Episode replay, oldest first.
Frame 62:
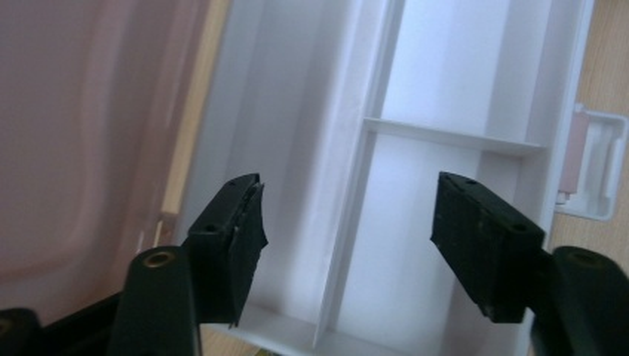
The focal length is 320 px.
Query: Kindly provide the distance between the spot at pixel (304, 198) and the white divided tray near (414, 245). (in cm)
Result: approx. 6.1cm
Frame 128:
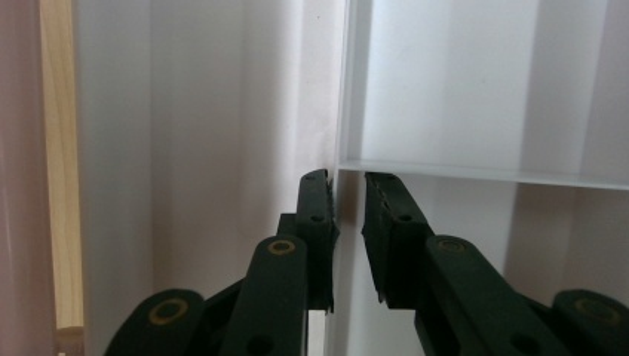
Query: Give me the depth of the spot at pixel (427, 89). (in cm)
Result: approx. 12.4cm
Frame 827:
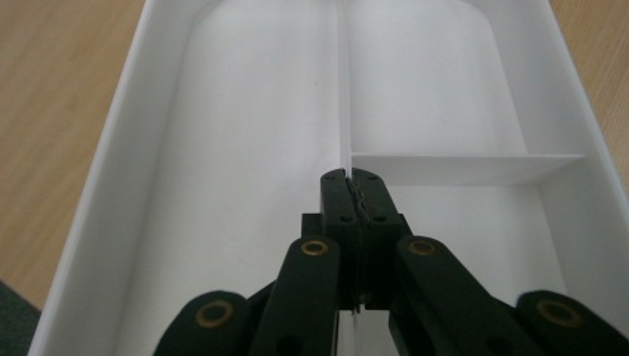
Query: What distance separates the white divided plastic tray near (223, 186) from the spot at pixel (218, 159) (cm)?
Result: approx. 1.8cm
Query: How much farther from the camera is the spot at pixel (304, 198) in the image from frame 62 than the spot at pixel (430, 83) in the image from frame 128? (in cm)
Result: 4.9cm
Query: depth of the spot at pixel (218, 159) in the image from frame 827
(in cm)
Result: approx. 19.7cm
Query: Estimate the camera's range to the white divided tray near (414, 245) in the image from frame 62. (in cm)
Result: approx. 16.1cm
